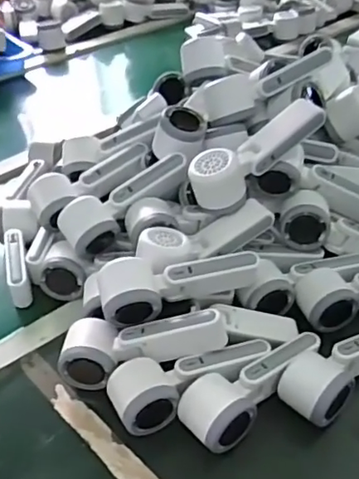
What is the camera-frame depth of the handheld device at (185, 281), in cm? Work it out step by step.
Edges: (99, 296), (257, 270)
True size parallel to the image plane ≈ 16.4 cm
Size in the image = sqrt((257 - 99)^2 + (296 - 270)^2) = 160 px
Focal length ≈ 560 px
Depth = focal length * true size / size in the image = 560 * 16.4 / 160 = 57.4 cm
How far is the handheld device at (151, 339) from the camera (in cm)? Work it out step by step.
Edges: (59, 353), (228, 340)
True size parallel to the image plane ≈ 17.1 cm
Size in the image = sqrt((228 - 59)^2 + (353 - 340)^2) = 169 px
Depth = focal length * true size / size in the image = 560 * 17.1 / 169 = 56.7 cm
